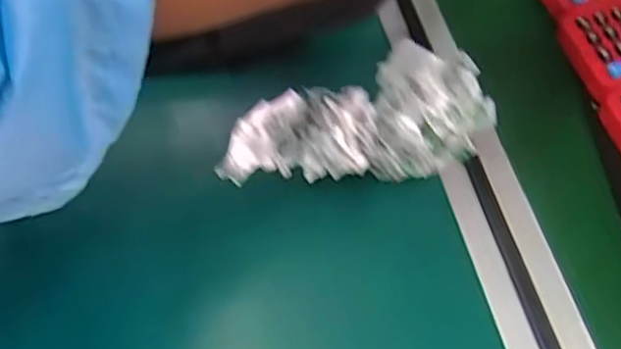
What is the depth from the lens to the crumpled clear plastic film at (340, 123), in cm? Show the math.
Edge pixels: (219, 176), (477, 66)
Real size across the view ≈ 14.6 cm
Size in the image = √((477 − 219)² + (176 − 66)²) = 280 px
Focal length ≈ 630 px
Distance = focal length × real size / size in the image = 630 × 14.6 / 280 = 32.9 cm
